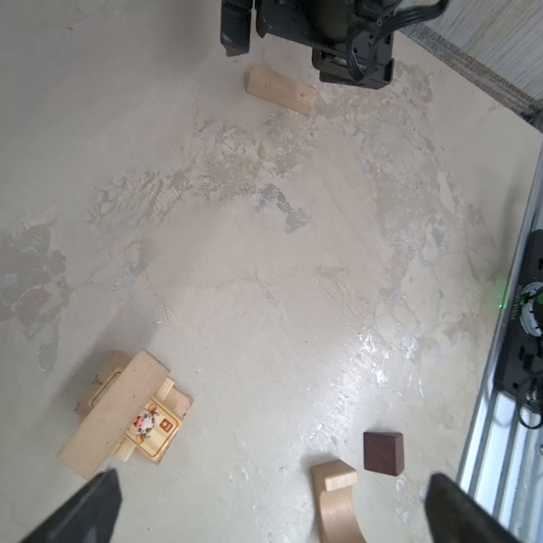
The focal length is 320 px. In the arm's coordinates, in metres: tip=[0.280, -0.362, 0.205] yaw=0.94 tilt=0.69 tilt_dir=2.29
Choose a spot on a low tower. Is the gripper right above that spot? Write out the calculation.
Low tower: pixel (124, 411)
Where the gripper would land: (229, 386)
Offset right in the picture ~ -0.070 m
Offset up in the picture ~ -0.007 m
Picture right, in the arm's axes = (cos(yaw), sin(yaw)) = (cos(0.94), sin(0.94)) = (0.590, 0.808)
Picture up, in the arm's axes = (-sin(yaw), cos(yaw)) = (-0.808, 0.590)
Move = offset right * picture right + offset up * picture up = -0.070 * (0.590, 0.808) + (-0.007) * (-0.808, 0.590) = (-0.036, -0.061) m
Goal = tip + move = (0.280, -0.362) + (-0.036, -0.061) = (0.244, -0.423) m
Length of the move = sqrt((-0.036)**2 + (-0.061)**2) = 0.071 m
Lined up (within 0.02 m)? 0.071 >= 0.02, so no
